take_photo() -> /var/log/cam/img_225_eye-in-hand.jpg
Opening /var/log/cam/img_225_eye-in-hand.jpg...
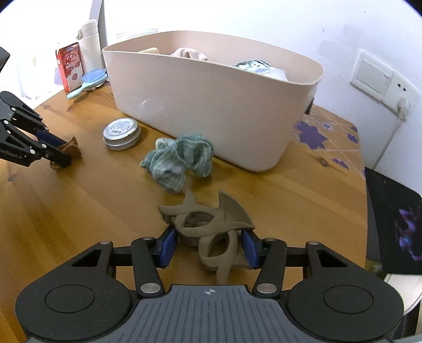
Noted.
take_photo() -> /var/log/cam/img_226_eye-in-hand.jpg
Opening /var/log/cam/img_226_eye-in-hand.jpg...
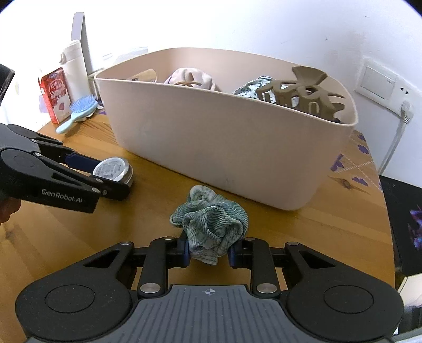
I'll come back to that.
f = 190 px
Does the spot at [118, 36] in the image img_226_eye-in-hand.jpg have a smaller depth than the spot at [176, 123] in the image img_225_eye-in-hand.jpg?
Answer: No.
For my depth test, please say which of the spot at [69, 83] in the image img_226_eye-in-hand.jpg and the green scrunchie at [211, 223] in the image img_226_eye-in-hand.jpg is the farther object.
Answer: spot at [69, 83] in the image img_226_eye-in-hand.jpg
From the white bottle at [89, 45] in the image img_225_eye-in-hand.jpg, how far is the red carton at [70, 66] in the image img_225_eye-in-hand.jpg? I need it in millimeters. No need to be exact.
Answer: 72
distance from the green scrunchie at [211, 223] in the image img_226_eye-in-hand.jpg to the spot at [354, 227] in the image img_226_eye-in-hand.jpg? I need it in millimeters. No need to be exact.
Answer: 188
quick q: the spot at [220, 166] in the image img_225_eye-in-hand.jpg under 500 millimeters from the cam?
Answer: Yes.
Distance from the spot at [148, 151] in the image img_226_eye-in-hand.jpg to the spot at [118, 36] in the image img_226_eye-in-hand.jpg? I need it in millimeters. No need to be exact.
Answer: 459
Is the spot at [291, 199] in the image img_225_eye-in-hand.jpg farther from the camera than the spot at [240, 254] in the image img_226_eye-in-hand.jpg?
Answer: Yes.
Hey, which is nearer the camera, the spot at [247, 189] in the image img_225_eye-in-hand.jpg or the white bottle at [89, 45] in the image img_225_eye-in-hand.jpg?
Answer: spot at [247, 189] in the image img_225_eye-in-hand.jpg
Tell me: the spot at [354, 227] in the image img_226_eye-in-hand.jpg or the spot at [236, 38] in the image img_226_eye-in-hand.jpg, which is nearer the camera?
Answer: spot at [354, 227] in the image img_226_eye-in-hand.jpg
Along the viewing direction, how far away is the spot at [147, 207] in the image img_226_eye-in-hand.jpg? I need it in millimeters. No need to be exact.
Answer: 201
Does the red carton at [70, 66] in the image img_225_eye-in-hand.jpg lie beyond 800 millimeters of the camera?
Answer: No.
